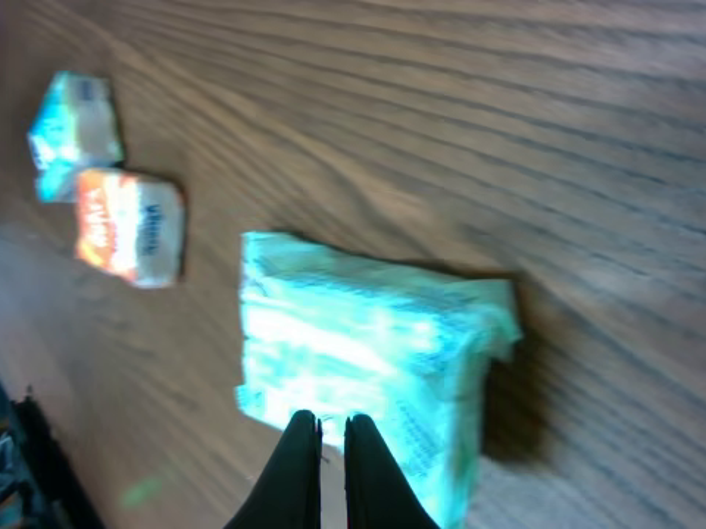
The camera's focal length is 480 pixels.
### From where this photo was taken, how far away is point (611, 247)?
4.7 inches

### From the camera's point of view, is point (325, 128) more than 12 inches away?
no

### Is it more than 20 inches from the camera to point (121, 106)?
no

### So how far away from us is point (524, 91) in this picture?
5.0 inches

